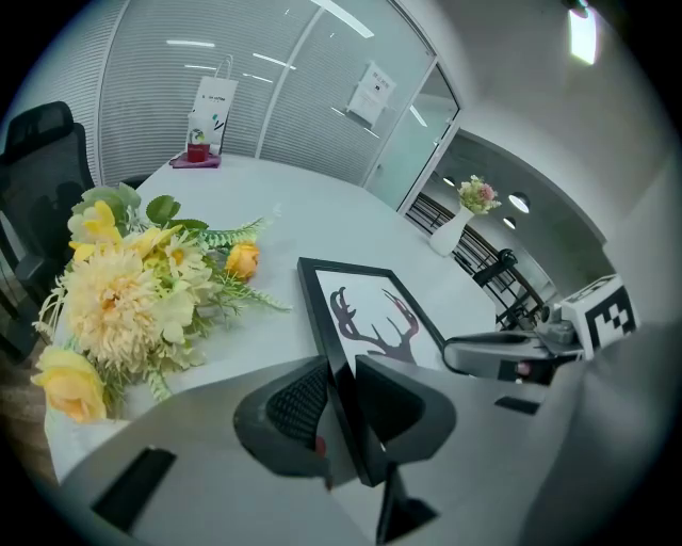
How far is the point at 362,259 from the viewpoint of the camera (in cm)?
28.2

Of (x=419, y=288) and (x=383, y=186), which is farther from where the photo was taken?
(x=383, y=186)

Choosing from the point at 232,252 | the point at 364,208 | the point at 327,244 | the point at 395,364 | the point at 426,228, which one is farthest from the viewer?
the point at 426,228

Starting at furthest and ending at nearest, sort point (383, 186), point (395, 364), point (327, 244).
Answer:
point (383, 186) → point (327, 244) → point (395, 364)

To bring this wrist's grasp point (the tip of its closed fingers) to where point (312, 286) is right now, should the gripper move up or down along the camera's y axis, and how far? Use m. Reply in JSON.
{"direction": "up", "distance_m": 0.042}

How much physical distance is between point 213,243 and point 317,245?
15.3cm

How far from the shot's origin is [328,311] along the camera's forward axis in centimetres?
14.0

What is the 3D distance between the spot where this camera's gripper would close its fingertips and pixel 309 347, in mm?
44

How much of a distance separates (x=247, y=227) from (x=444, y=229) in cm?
64.3

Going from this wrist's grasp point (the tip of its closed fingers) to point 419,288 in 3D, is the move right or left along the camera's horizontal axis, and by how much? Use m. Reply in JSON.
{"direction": "right", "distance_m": 0.146}

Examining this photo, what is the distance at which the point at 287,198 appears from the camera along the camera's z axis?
1.141 ft

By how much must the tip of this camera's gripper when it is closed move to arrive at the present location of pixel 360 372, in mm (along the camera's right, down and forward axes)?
(5, 11, -14)

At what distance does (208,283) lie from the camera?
0.088 metres

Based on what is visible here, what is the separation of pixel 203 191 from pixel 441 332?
1.648ft

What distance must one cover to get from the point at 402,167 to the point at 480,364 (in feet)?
7.905

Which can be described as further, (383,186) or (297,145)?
(383,186)

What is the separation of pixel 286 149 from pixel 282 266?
123.8 centimetres

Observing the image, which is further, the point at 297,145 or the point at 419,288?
the point at 297,145

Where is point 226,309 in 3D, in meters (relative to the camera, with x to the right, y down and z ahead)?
(-0.100, 0.031, 0.121)

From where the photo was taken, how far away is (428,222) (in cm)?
241.2

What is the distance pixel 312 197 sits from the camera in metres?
0.424

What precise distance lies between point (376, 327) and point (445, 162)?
6.193 metres

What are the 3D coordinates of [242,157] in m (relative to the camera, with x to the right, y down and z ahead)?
(-0.409, -0.490, 0.519)

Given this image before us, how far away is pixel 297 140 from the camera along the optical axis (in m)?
0.956

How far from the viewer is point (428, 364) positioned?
5.66 inches

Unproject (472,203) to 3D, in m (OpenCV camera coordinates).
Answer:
(0.458, -0.249, 0.438)

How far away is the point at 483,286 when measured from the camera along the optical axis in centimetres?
134.7
